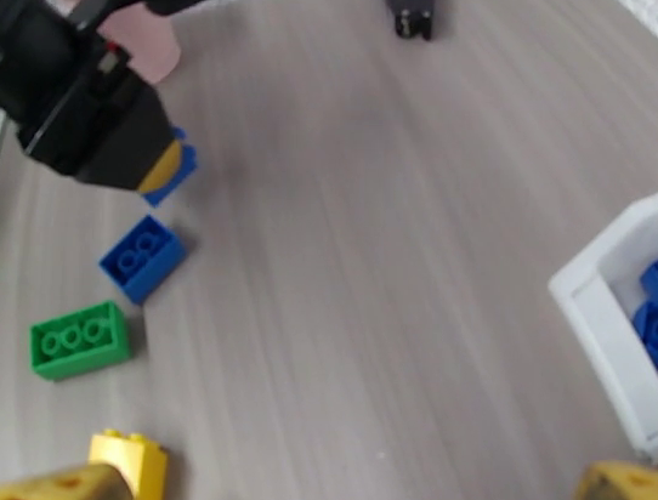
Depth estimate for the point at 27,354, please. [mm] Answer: 289 millimetres.
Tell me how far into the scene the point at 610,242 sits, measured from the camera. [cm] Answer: 23.4 centimetres.
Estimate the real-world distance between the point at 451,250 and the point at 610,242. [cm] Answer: 10.3 centimetres.
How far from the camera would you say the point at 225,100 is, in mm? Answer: 401 millimetres.
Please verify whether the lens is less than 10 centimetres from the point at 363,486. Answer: No.
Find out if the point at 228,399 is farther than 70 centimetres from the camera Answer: No.
